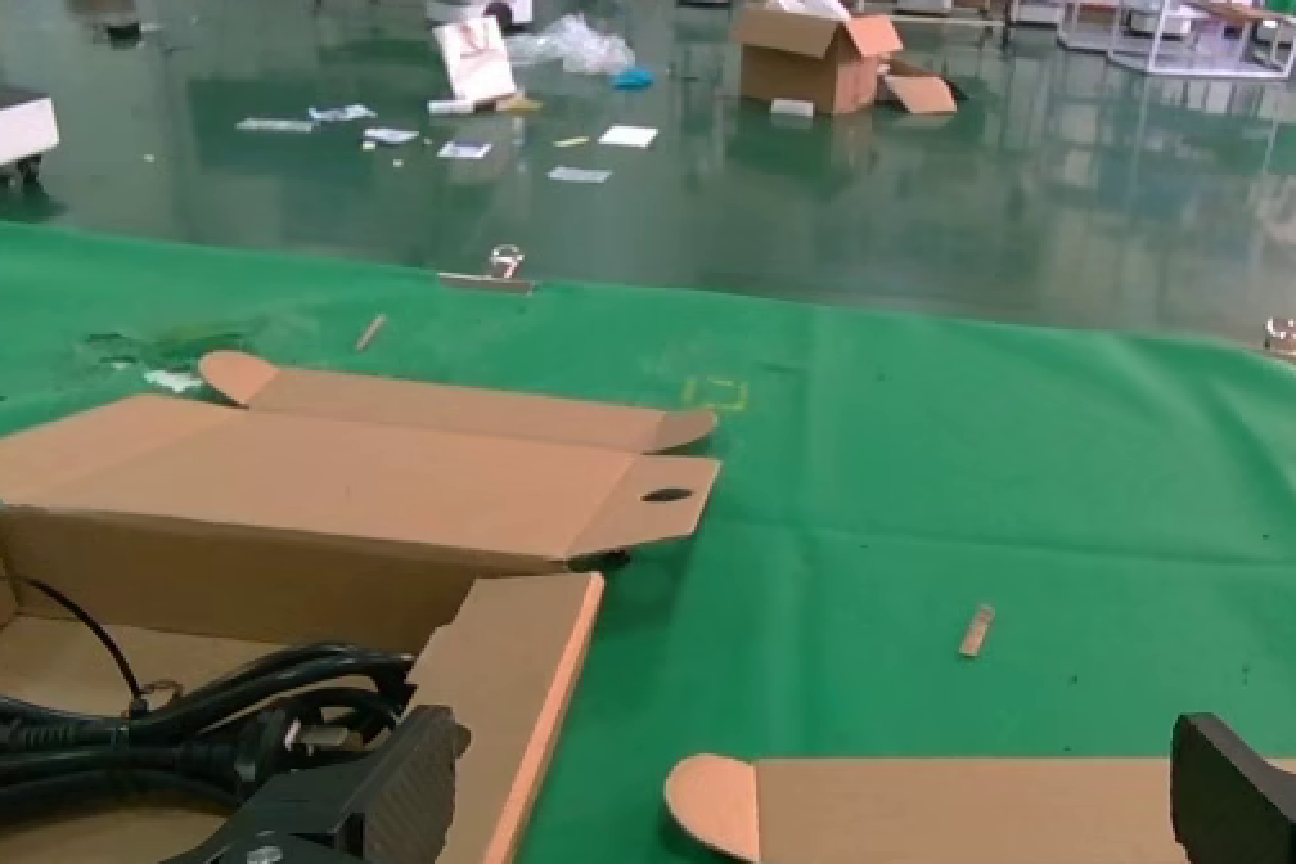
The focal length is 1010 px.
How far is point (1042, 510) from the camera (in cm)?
53.4
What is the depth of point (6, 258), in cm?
73.2
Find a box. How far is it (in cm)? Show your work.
Pixel: (819, 60)
Edge pixels: (741, 57), (877, 67)
Size in the image = √((877 - 741)² + (67 - 57)²) = 136 px
Actual size ≈ 56.8 cm
Distance = focal length · actual size / size in the image = 1010 · 56.8 / 136 = 421.8 cm
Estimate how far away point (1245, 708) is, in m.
0.413
